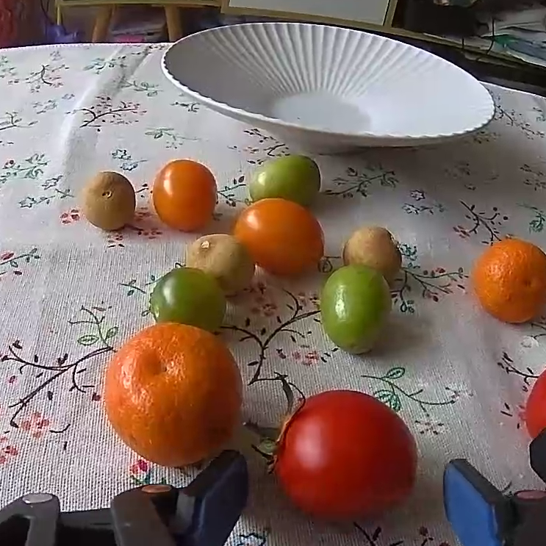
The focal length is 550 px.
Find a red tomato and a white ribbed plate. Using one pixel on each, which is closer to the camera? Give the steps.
Red tomato: at (346, 455), depth ≈ 13.9 cm
White ribbed plate: at (322, 87), depth ≈ 35.8 cm
Depths: 13.9 < 35.8
Answer: red tomato
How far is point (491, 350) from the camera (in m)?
0.223
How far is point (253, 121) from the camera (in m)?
0.244
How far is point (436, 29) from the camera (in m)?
1.110
